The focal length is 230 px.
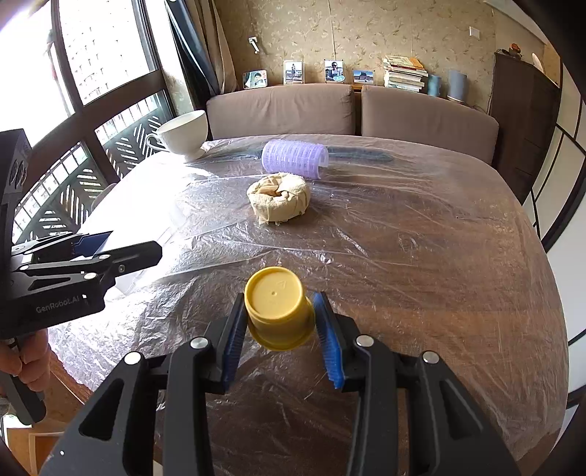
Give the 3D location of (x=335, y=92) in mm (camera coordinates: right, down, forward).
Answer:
(291, -850, 997)

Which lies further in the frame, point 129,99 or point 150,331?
point 129,99

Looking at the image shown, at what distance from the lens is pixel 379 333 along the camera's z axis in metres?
0.130

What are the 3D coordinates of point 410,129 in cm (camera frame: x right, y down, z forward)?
(72.6, -66.8, 99.6)

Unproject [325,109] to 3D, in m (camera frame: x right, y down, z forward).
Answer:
(0.246, -0.781, 1.082)

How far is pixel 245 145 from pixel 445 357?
0.366m

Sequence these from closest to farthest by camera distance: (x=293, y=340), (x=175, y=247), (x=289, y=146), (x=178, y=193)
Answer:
1. (x=293, y=340)
2. (x=175, y=247)
3. (x=289, y=146)
4. (x=178, y=193)

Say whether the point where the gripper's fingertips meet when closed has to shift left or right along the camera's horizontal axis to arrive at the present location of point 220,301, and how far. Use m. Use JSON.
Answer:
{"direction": "left", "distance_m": 0.047}

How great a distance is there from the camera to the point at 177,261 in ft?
0.639

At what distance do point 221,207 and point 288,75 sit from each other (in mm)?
1425

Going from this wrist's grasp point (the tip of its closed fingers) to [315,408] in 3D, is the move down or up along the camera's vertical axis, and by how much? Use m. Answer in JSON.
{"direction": "down", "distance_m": 0.057}

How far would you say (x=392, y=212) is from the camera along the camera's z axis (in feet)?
0.646

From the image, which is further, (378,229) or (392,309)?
(378,229)

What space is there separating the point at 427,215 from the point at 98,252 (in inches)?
12.05

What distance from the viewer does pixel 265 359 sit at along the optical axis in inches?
5.15

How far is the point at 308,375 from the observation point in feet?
0.396

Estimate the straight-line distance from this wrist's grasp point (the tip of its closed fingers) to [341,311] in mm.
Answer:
42

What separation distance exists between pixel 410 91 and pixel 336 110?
462mm

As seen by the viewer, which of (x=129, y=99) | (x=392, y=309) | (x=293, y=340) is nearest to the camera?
(x=293, y=340)

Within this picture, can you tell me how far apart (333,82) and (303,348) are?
1.526 m

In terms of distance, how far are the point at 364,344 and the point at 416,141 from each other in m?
1.378

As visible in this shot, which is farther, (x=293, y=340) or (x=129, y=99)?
(x=129, y=99)

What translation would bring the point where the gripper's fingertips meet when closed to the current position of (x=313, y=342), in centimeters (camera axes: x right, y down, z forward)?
(1.9, 2.3, 0.5)

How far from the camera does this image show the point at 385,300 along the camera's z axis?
0.144m

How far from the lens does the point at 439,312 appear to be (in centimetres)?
12.9

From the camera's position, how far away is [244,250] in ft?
0.627

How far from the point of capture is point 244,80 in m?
1.222
